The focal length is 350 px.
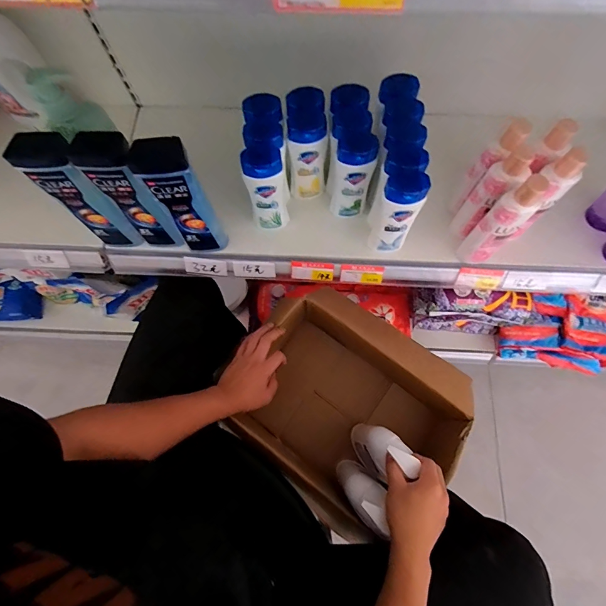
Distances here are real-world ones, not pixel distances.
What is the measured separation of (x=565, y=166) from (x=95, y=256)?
0.695 meters

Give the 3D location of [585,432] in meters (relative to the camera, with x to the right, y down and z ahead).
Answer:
(0.837, 0.384, 1.049)

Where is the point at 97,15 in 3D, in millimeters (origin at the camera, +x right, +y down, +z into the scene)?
(-305, -426, 526)

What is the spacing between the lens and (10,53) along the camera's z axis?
0.553m

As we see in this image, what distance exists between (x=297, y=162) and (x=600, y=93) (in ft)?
1.707

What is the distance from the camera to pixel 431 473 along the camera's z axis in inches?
19.54

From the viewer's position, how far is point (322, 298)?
2.461 feet

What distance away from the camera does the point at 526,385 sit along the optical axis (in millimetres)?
1219

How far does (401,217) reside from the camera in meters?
0.479

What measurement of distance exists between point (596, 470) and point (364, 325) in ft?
2.805

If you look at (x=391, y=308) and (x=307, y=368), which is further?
(x=391, y=308)

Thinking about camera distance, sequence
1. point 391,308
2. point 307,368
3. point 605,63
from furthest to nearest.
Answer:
point 391,308 → point 307,368 → point 605,63

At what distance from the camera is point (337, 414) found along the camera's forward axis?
0.752m

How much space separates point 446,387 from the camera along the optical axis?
25.96 inches

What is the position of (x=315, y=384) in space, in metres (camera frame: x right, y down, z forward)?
(0.028, 0.178, 0.777)

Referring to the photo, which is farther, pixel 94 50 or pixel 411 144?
pixel 94 50

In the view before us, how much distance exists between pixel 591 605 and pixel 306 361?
1179mm

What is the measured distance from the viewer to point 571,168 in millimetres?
425

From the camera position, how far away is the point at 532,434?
1.143m

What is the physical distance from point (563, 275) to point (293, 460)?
56.1 cm

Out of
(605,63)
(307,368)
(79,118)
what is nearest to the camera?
(79,118)

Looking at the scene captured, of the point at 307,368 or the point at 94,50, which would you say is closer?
the point at 94,50

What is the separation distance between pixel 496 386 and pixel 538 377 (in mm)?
139
